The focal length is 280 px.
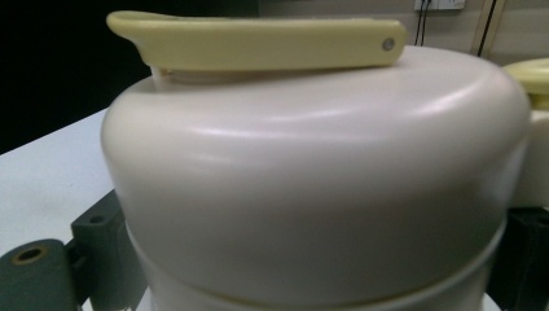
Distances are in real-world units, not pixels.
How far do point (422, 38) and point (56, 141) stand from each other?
1328 mm

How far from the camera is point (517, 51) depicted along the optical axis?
3.534 ft

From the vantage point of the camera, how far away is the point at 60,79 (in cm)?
69.3

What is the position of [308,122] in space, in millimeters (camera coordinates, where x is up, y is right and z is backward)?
(5, 6, -46)

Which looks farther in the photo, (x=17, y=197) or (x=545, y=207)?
(x=17, y=197)

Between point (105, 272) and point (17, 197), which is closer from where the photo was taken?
point (105, 272)

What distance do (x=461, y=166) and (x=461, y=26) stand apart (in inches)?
54.21

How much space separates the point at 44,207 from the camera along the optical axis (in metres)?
0.245

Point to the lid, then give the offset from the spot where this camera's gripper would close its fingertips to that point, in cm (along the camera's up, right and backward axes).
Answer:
(311, 180), offset (0.3, -0.3, 7.0)

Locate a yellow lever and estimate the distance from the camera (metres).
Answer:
(259, 42), 0.052 metres

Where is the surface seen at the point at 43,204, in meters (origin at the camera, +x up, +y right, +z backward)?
(-0.044, -0.207, -0.250)

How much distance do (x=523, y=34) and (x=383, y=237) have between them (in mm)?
1424

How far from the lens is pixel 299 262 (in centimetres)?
4.7

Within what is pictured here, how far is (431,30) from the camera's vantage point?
1.161 meters

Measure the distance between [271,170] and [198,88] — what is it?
1.03 inches

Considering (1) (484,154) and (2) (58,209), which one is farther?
(2) (58,209)

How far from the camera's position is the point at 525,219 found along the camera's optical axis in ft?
0.206

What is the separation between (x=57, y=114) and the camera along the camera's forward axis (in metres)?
0.697

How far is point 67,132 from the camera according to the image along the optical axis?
14.73 inches
